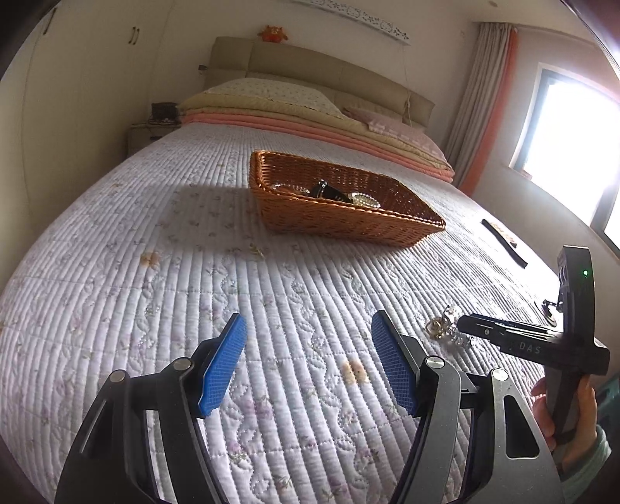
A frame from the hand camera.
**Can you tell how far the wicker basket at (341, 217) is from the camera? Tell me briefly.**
About 10.7 in from the camera.

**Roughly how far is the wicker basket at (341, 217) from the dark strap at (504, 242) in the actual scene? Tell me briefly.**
roughly 28.8 in

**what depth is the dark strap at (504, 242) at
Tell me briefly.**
About 24.7 in from the camera.

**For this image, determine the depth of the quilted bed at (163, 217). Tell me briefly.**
Its depth is about 9.9 in.

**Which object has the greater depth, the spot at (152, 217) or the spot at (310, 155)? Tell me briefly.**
Looks like the spot at (310, 155).

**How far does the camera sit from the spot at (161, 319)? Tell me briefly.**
I'd say 6.0 in.

